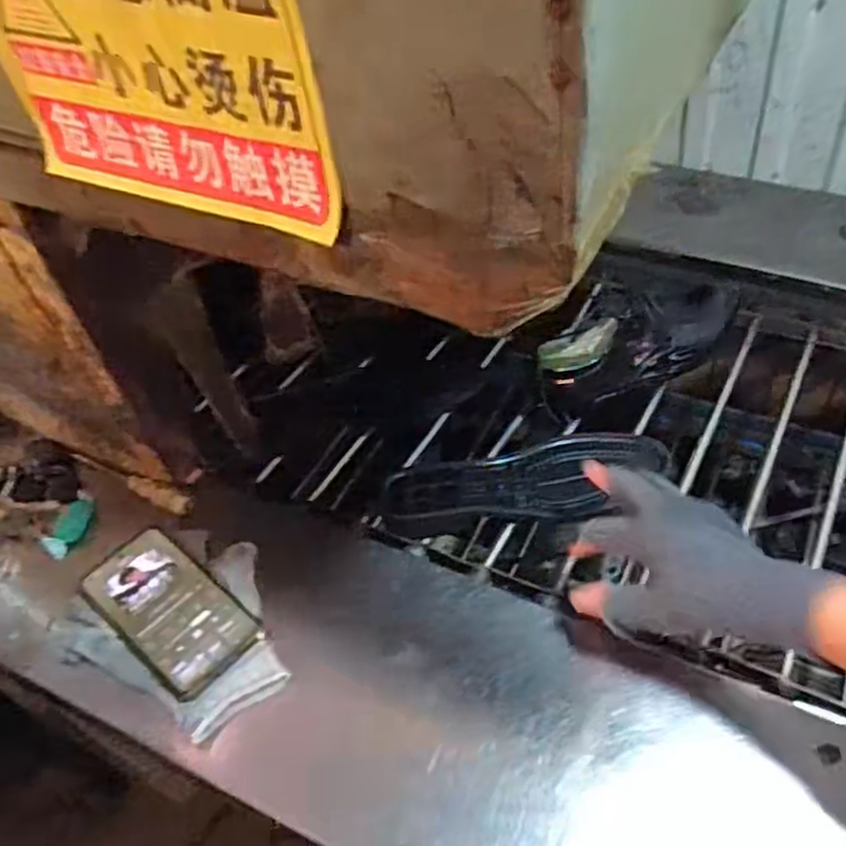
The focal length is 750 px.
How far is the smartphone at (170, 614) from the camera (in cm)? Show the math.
Edges: (114, 551), (227, 669)
Actual span across the line of sight ≈ 13.3 cm
Span in pixels = √((227 − 114)² + (669 − 551)²) = 163 px
Distance from the camera = focal length × actual span ÷ span in pixels = 750 × 13.3 ÷ 163 = 61.2 cm
